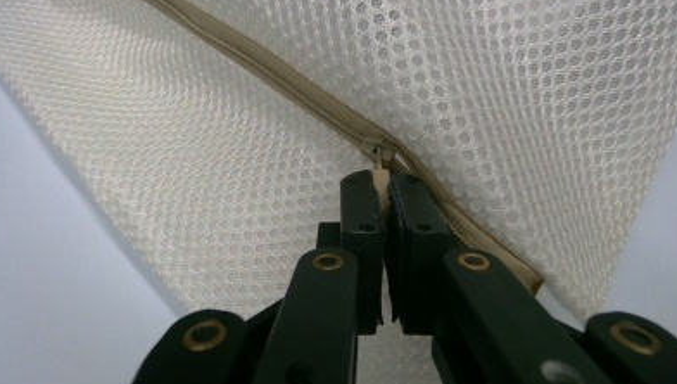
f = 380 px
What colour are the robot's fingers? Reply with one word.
Black
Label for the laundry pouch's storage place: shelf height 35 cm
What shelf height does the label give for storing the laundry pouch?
The label gives a shelf height of 35 cm.
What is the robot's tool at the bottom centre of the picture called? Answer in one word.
Gripper
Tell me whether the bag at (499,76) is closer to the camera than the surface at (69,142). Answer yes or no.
yes
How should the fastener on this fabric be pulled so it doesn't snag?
Hold the fabric taut and pull the tab gently along the line of the teeth.
